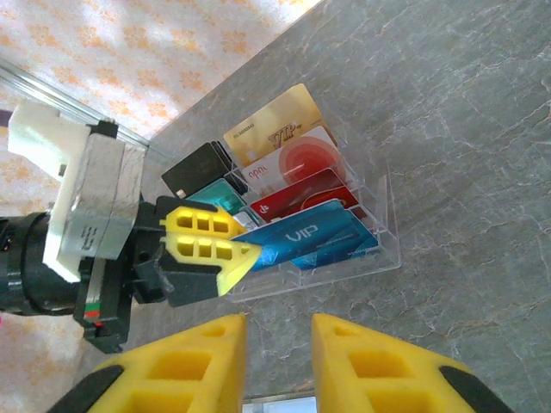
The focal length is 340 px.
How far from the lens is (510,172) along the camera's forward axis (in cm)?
22.5

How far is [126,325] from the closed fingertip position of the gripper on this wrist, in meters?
0.122

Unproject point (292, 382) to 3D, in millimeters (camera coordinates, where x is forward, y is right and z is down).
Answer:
(279, 11, 149)

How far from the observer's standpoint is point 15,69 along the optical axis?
2.351ft

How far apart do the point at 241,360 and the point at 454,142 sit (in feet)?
0.818

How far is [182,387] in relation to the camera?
0.058m

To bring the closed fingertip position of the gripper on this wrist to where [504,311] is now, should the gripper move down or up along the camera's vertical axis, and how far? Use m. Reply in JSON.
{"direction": "down", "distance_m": 0.029}

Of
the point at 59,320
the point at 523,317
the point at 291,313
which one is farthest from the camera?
the point at 59,320

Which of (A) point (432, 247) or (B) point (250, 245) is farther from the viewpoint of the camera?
(A) point (432, 247)

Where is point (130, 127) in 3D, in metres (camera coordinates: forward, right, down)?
(0.862, -0.382, -0.195)

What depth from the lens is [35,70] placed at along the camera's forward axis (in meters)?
0.725

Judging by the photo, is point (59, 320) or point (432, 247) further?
point (59, 320)

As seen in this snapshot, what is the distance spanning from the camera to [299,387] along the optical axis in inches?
10.72

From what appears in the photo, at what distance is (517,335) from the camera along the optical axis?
188 mm

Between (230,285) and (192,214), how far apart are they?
5.1cm

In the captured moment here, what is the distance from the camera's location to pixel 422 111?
29.7 centimetres

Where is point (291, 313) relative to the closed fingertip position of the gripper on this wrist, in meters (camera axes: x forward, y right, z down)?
(0.216, 0.011, 0.066)

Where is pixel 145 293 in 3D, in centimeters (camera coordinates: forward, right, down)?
(21.3, -8.5, 5.7)

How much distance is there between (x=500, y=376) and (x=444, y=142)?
16.9cm

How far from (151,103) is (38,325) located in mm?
518

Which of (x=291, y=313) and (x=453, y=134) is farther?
(x=291, y=313)

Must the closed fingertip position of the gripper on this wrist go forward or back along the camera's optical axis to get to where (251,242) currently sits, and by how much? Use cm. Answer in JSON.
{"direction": "forward", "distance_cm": 12.8}

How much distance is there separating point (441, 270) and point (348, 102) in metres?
0.215

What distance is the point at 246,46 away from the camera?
610 mm

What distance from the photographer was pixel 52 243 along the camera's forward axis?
5.99 inches

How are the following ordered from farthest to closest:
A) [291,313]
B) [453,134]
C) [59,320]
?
[59,320]
[291,313]
[453,134]
